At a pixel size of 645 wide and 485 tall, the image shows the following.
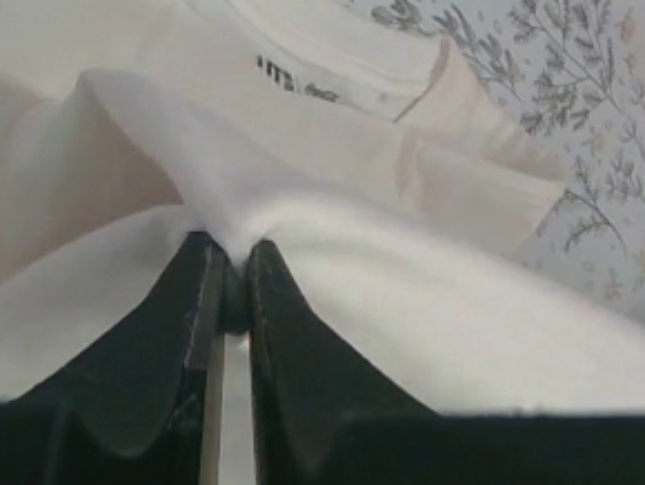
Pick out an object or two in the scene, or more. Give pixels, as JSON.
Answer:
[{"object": "cloth", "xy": [101, 56]}]

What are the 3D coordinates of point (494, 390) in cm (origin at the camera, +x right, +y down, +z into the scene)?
(4.0, 3.5, 21.6)

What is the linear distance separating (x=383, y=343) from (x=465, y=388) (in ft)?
0.10

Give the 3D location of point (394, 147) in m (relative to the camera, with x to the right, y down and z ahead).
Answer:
(0.032, -0.043, 0.394)

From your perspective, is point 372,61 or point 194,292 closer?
point 194,292

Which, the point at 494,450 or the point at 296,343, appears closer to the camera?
the point at 494,450

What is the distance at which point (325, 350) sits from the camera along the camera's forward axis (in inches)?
3.81

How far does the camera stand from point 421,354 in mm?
200

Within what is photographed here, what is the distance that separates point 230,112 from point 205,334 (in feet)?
0.77

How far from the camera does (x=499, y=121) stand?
1.438 feet

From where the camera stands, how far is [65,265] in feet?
0.63

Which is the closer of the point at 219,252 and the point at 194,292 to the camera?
the point at 194,292

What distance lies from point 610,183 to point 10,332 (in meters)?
0.39

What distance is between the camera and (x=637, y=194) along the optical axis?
1.734 feet

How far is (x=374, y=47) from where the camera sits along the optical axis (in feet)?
1.24

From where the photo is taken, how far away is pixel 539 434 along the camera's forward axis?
35 millimetres

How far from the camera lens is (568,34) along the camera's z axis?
463 mm

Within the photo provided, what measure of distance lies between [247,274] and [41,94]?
16.8 cm
